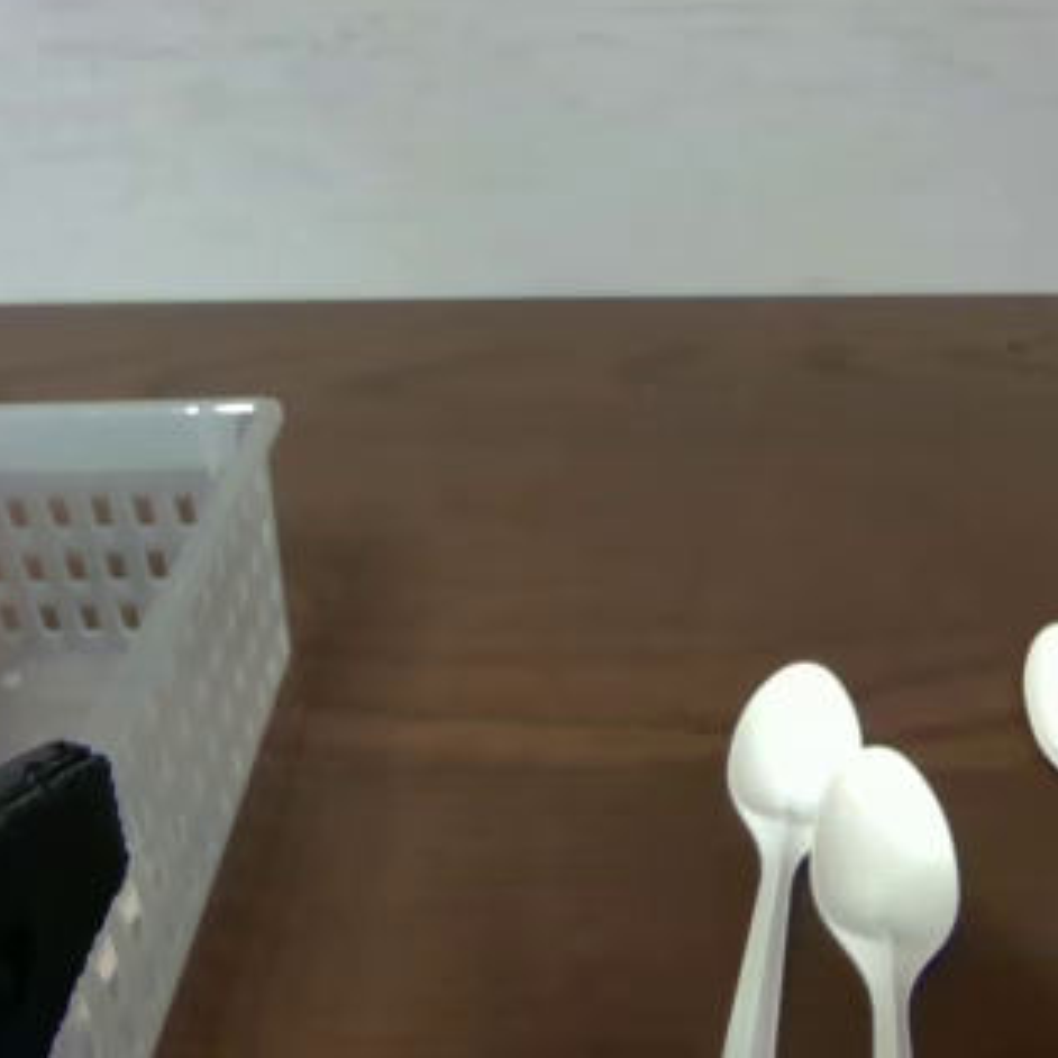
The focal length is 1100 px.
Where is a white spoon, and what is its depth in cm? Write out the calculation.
Position in the image: (887, 860)
Endpoints: (817, 903), (958, 903)
Apparent span = 958 - 817 = 141 px
Actual span: about 3.6 cm
Depth = focal length * actual span / apparent span = 1100 * 3.6 / 141 = 28.1 cm
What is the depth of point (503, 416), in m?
0.511
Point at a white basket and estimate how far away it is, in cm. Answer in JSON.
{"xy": [5, 591], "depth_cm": 35.1}
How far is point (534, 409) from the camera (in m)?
0.517
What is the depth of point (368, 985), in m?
0.268
